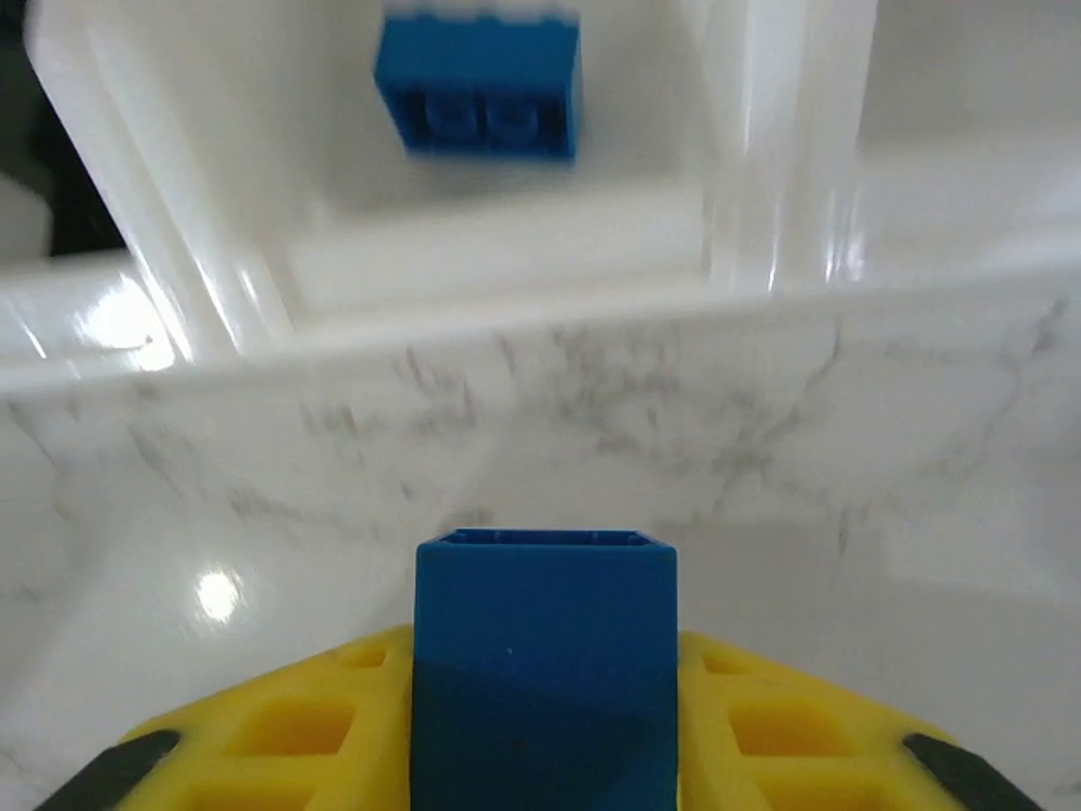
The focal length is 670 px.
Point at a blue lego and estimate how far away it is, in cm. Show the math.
Pixel: (546, 637)
Opposite edges: (414, 669), (676, 669)
Size in the image = 676 - 414 = 262 px
True size ≈ 3.1 cm
Depth = focal length · true size / size in the image = 670 · 3.1 / 262 = 7.9 cm
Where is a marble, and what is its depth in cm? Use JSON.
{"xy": [857, 468], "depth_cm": 15.9}
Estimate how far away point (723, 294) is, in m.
0.142
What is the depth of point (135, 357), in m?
0.150
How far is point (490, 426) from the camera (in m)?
0.171
